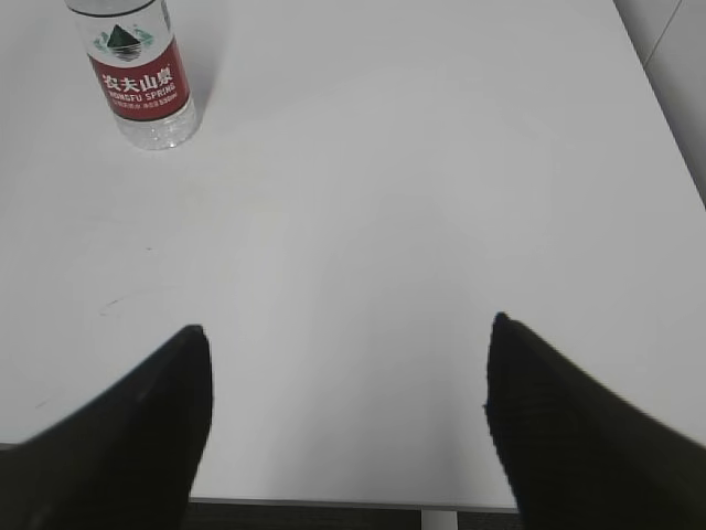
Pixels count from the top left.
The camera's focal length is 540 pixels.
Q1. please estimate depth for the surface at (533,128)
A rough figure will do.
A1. 48 cm

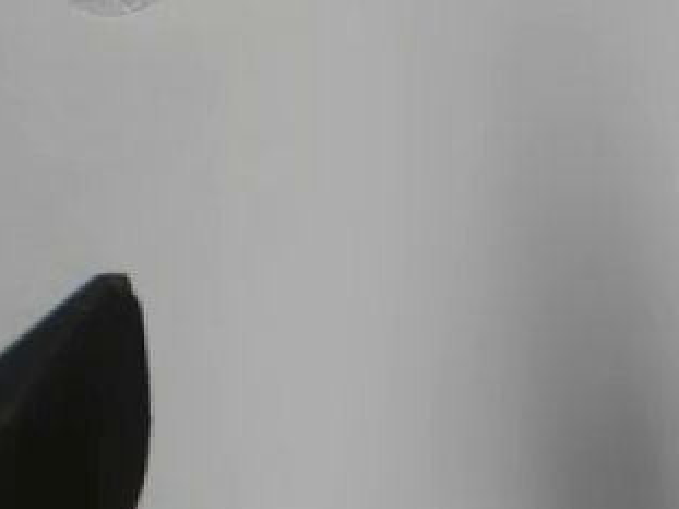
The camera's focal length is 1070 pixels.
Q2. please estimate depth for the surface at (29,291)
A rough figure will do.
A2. 50 cm

